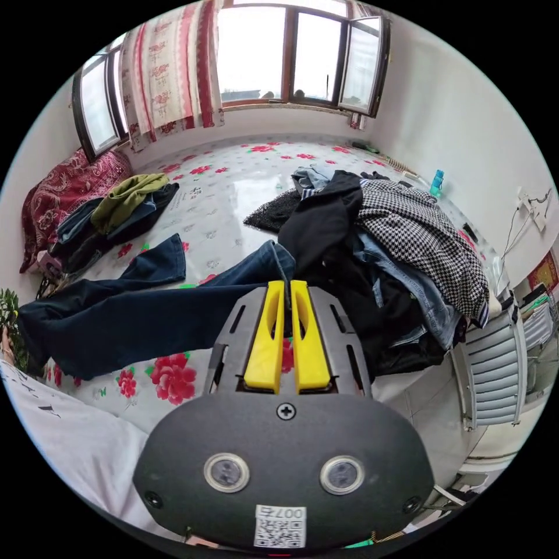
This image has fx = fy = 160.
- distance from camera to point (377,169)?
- ~99.2 centimeters.
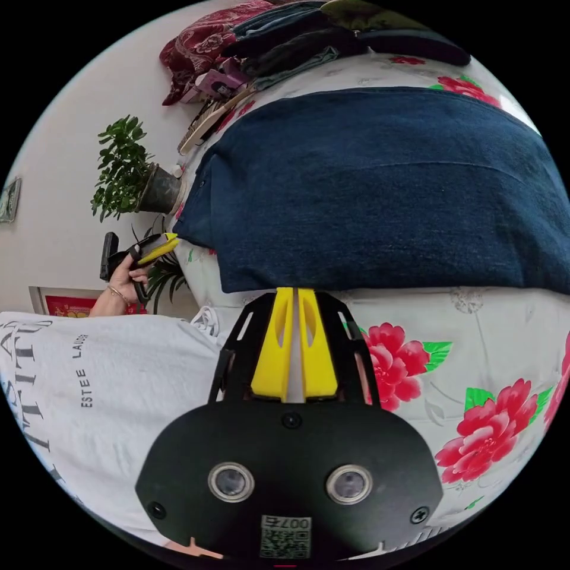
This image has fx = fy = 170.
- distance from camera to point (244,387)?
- ~6.0 centimeters.
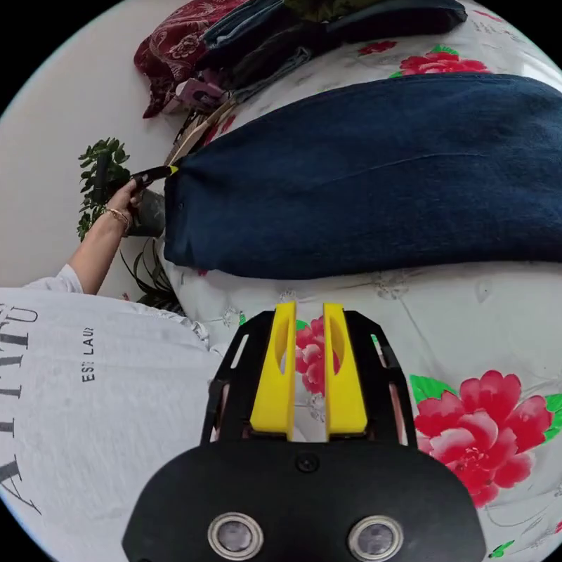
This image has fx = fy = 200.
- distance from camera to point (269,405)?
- ~6.1 centimeters.
